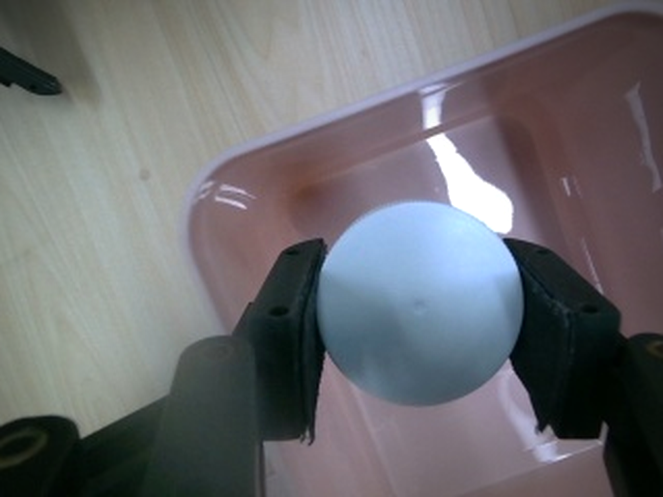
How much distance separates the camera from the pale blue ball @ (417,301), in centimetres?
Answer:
8.4
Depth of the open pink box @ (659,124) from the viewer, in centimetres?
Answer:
14.5
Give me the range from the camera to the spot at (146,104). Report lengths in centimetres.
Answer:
25.7
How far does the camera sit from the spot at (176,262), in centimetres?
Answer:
26.6
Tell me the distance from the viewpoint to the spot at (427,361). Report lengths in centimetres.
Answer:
8.4
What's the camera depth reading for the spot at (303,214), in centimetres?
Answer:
25.5
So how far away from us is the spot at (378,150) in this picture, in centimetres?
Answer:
24.5
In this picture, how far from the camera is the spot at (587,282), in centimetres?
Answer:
7.8
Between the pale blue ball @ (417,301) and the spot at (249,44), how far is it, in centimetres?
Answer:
21.1
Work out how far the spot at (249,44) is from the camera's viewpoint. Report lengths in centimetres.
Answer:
24.7
